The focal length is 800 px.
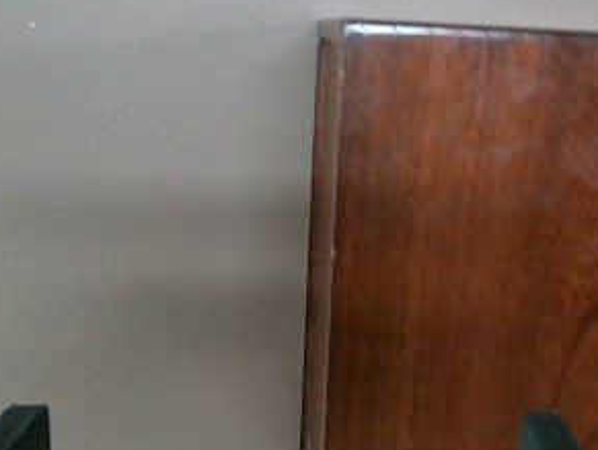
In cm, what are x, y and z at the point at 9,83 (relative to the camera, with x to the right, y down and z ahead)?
(-20.6, -10.2, 56.7)

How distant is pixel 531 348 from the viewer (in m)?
0.407

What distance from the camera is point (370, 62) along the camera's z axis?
1.204ft

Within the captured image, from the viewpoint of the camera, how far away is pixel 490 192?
38.6 centimetres

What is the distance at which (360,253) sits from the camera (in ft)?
1.279

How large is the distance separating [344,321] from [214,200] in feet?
0.734

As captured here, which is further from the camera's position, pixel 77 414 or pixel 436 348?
pixel 77 414

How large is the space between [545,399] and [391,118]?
0.549ft

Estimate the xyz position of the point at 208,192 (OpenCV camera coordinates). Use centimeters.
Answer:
(-6.6, -2.5, 59.3)

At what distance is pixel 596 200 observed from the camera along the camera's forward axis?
15.35 inches

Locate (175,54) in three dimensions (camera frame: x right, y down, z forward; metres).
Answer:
(-0.088, -0.123, 0.567)

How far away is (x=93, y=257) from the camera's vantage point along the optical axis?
601mm

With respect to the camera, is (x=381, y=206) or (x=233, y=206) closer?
(x=381, y=206)

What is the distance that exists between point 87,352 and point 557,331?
1.183ft

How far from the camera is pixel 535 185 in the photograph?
386 millimetres

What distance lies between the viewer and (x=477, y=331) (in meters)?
0.403

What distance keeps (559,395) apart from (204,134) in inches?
11.98

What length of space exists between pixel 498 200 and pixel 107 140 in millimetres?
308

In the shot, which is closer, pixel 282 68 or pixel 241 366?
pixel 282 68

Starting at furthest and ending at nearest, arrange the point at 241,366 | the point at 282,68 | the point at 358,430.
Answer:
the point at 241,366 → the point at 282,68 → the point at 358,430

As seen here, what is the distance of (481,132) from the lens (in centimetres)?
37.8

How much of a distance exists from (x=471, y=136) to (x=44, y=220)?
0.345 metres

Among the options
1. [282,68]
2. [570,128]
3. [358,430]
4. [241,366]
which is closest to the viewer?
[570,128]
